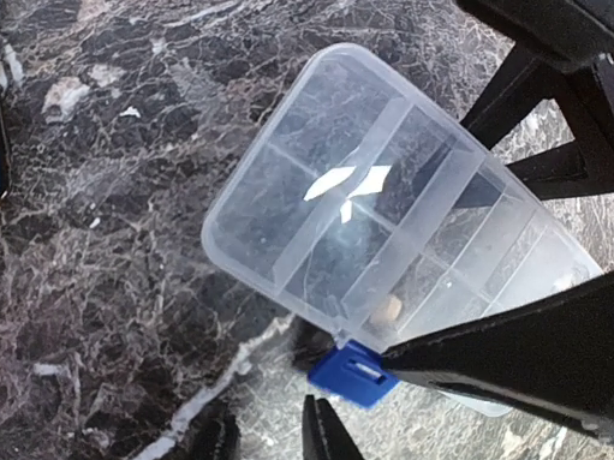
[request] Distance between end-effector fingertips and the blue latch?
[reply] Roughly 0.029 m.
